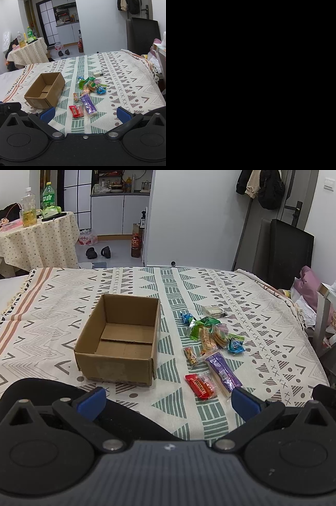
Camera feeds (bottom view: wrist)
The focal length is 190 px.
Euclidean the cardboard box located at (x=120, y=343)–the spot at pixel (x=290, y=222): 144.3 centimeters.
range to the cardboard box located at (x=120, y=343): 49.0 centimeters.
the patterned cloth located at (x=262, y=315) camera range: 67.8 centimeters.
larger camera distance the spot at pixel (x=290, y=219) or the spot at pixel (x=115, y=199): The spot at pixel (x=115, y=199).
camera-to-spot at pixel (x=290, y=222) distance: 101.3 centimeters.
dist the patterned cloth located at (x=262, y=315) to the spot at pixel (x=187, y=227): 135.1 centimeters.
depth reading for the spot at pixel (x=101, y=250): 225.4 centimeters.
